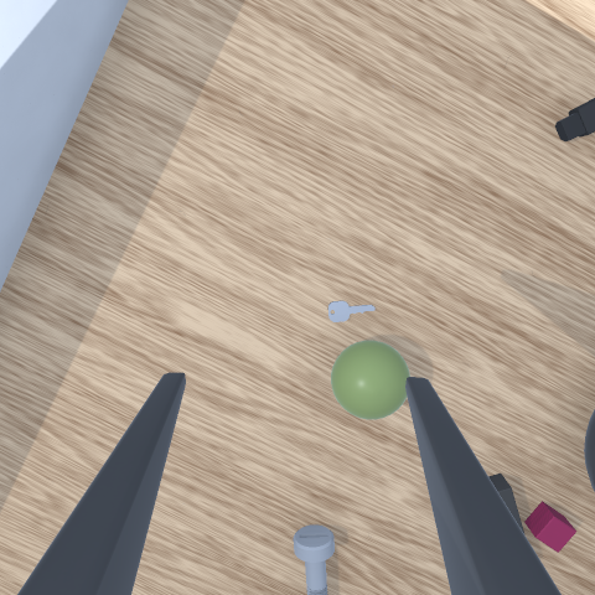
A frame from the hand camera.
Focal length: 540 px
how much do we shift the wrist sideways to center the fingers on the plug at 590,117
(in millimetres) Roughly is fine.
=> right: 233 millimetres
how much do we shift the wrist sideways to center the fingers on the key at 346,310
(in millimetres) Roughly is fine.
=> right: 43 millimetres
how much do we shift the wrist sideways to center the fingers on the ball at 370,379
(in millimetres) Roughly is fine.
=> right: 58 millimetres
